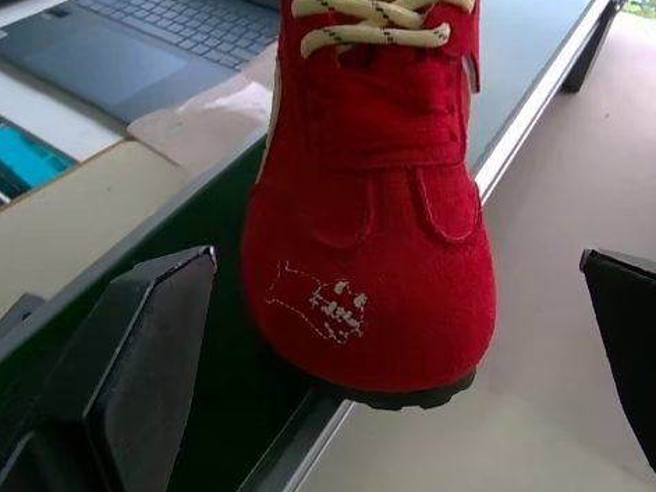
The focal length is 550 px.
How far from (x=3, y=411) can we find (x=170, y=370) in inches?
0.95

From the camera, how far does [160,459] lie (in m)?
0.078

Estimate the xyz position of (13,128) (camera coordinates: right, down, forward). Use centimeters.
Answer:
(-27.9, -10.4, 49.7)

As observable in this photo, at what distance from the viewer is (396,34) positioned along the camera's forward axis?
138 mm

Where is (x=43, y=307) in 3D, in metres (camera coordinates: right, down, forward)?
(-0.098, 0.021, 0.195)

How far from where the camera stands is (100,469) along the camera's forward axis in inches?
2.47

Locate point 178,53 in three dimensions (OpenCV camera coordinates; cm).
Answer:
(-14.8, -19.2, 55.3)

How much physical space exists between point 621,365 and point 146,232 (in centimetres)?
16.8

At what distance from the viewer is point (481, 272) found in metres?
0.145

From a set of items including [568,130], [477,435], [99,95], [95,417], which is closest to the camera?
[95,417]

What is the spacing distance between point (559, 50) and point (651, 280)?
8.76 inches

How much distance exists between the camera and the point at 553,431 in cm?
21.0

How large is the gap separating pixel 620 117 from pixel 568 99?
0.123 ft

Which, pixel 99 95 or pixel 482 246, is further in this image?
pixel 99 95

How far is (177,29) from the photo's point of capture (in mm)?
587

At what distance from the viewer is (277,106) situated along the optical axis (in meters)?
0.159

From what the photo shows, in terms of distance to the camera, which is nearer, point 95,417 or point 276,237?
point 95,417

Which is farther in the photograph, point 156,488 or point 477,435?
point 477,435

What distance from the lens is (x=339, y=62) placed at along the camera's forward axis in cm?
14.5

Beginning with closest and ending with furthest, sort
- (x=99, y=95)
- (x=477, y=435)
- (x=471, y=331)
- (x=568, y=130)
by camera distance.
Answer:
(x=471, y=331), (x=477, y=435), (x=568, y=130), (x=99, y=95)

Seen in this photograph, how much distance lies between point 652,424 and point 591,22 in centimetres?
28.5

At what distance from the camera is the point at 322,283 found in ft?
0.471

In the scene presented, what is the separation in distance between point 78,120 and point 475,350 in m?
0.455
